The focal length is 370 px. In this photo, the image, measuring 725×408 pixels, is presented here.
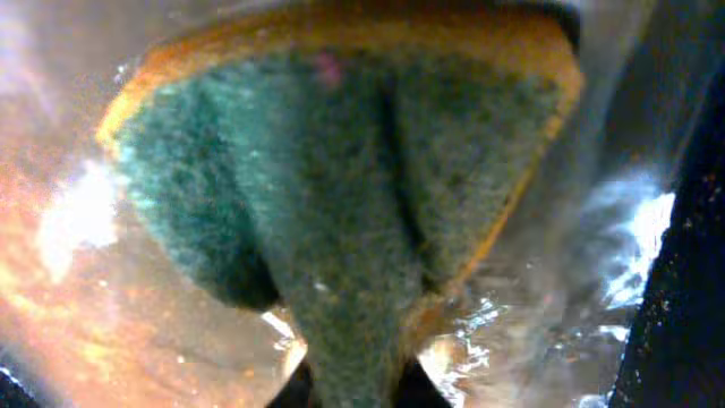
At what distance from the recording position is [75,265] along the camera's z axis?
8.8 centimetres

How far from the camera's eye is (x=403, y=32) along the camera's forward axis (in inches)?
2.02

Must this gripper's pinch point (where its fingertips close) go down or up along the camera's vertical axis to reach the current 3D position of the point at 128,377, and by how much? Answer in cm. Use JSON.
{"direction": "down", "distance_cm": 2.1}

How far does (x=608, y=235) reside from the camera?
72 mm

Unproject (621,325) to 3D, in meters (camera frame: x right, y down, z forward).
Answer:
(0.060, 0.028, 0.083)

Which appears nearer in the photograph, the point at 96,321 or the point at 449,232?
the point at 449,232

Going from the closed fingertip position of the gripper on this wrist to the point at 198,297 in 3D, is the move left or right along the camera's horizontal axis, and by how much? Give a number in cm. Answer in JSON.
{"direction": "left", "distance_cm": 4.0}

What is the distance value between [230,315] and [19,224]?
5.1 cm

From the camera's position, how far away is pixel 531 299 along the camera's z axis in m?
0.083

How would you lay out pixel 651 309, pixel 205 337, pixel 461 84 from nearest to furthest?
1. pixel 461 84
2. pixel 651 309
3. pixel 205 337

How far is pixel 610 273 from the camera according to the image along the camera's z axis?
0.077 metres

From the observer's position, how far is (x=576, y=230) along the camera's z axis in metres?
0.072

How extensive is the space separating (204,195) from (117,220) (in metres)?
0.030

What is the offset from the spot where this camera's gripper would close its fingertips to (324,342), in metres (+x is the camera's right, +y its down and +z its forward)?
(-0.006, -0.009, -0.028)

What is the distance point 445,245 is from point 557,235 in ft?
0.080

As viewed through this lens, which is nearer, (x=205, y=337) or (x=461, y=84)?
(x=461, y=84)

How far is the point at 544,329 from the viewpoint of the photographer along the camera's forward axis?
87mm

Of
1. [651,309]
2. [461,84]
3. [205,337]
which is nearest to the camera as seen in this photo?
[461,84]

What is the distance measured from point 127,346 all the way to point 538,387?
0.117 metres

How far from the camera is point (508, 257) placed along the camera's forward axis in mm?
77

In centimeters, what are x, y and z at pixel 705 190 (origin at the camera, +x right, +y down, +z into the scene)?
(6.0, -0.2, 6.3)

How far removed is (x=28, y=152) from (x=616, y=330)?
13.2 centimetres

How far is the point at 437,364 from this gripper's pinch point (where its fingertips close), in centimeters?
2.2

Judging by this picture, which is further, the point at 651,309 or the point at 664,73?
the point at 651,309

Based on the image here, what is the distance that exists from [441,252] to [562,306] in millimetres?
37

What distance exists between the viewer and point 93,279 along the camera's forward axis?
0.299 ft

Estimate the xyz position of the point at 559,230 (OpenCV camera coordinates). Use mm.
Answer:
(40, 6, 72)
